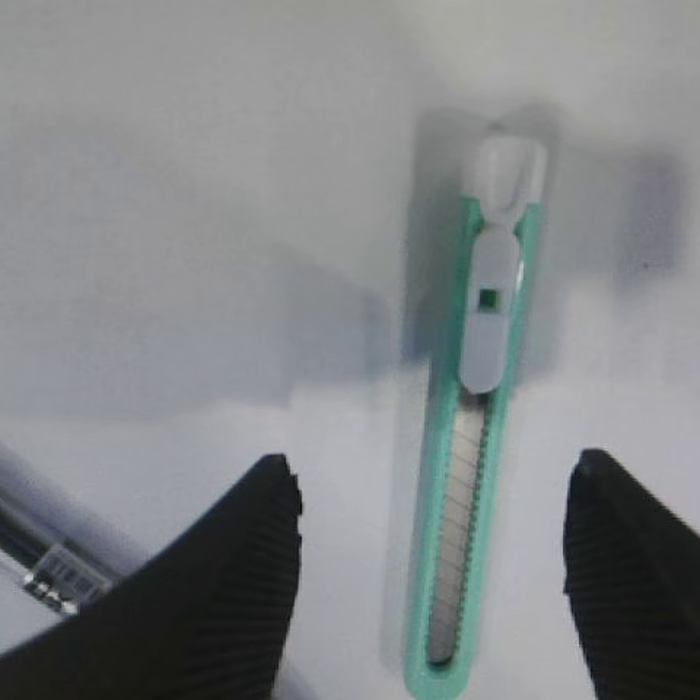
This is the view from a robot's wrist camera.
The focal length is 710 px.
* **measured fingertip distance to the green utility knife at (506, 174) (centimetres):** 6
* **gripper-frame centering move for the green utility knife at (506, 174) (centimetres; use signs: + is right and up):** 2, 4
